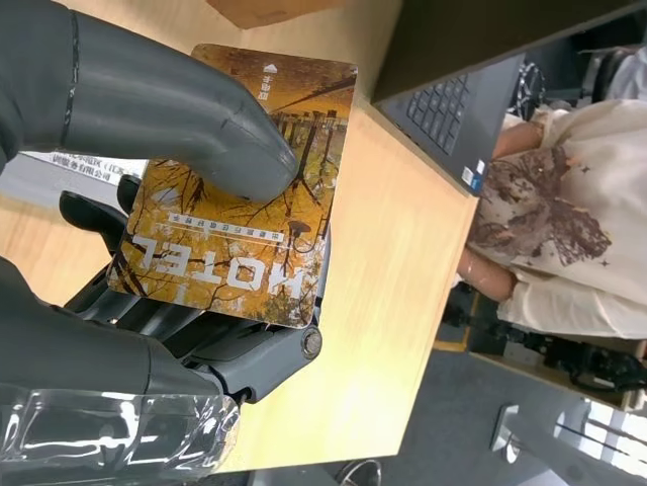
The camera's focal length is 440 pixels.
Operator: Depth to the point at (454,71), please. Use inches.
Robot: Around 12.5 inches
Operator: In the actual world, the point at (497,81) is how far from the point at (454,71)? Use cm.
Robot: Around 28.3 centimeters
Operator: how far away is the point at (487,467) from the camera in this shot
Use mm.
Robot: Around 3272 millimeters
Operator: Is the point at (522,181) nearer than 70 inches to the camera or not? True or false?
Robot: True
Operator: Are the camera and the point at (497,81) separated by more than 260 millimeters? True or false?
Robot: True
